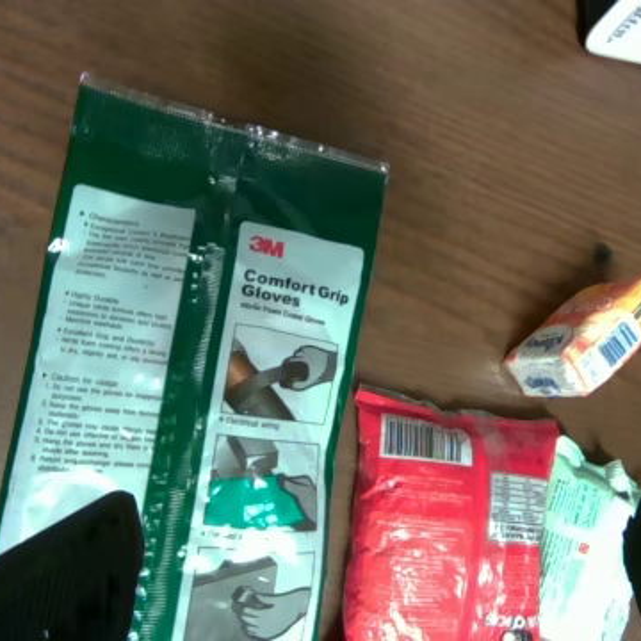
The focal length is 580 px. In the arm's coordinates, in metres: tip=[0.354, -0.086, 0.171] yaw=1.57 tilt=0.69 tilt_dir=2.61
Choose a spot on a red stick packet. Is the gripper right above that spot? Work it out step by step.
Red stick packet: pixel (440, 584)
Where the gripper would land: (225, 445)
Offset right in the image ≈ 0.095 m
Offset up in the image ≈ -0.062 m
Image right, in the arm's axes = (cos(yaw), sin(yaw)) = (cos(1.57), sin(1.57)) = (0.001, 1.000)
Image up, in the arm's axes = (-sin(yaw), cos(yaw)) = (-1.000, 0.001)
Move = offset right · image right + offset up · image up = 0.095 · (0.001, 1.000) + (-0.062) · (-1.000, 0.001) = (0.062, 0.095) m
Target = tip + move = (0.354, -0.086) + (0.062, 0.095) = (0.416, 0.009) m
Length of the move = √(0.062² + 0.095²) = 0.113 m
Lined up (within 0.02 m)? 0.113 ≥ 0.02, so no
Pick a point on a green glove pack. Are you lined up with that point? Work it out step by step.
Green glove pack: pixel (210, 246)
Where the gripper would land: (225, 445)
Offset right in the image ≈ -0.010 m
Offset up in the image ≈ 0.086 m
Image right, in the arm's axes = (cos(yaw), sin(yaw)) = (cos(1.57), sin(1.57)) = (0.001, 1.000)
Image up, in the arm's axes = (-sin(yaw), cos(yaw)) = (-1.000, 0.001)
Move = offset right · image right + offset up · image up = -0.010 · (0.001, 1.000) + 0.086 · (-1.000, 0.001) = (-0.086, -0.010) m
Target = tip + move = (0.354, -0.086) + (-0.086, -0.010) = (0.268, -0.096) m
Length of the move = √((-0.086)² + (-0.010)²) = 0.087 m
Lined up (within 0.02 m)? 0.087 ≥ 0.02, so no
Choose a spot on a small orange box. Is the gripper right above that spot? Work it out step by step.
Small orange box: pixel (592, 335)
Where the gripper would land: (225, 445)
Offset right in the image ≈ 0.164 m
Offset up in the image ≈ 0.052 m
Image right, in the arm's axes = (cos(yaw), sin(yaw)) = (cos(1.57), sin(1.57)) = (0.001, 1.000)
Image up, in the arm's axes = (-sin(yaw), cos(yaw)) = (-1.000, 0.001)
Move = offset right · image right + offset up · image up = 0.164 · (0.001, 1.000) + 0.052 · (-1.000, 0.001) = (-0.052, 0.164) m
Target = tip + move = (0.354, -0.086) + (-0.052, 0.164) = (0.302, 0.078) m
Length of the move = √((-0.052)² + 0.164²) = 0.172 m
Lined up (within 0.02 m)? 0.172 ≥ 0.02, so no
